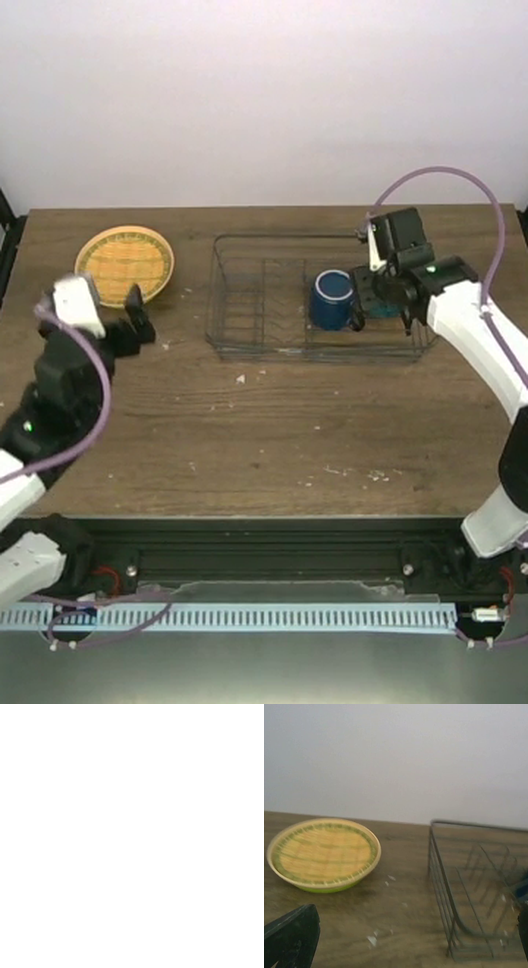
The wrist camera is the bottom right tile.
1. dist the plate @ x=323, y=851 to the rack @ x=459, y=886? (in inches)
roughly 11.2 inches
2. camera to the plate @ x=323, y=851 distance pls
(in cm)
roughly 42.3 centimetres
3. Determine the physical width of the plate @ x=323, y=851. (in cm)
roughly 19.3 centimetres
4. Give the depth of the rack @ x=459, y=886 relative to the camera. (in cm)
roughly 45.0 centimetres
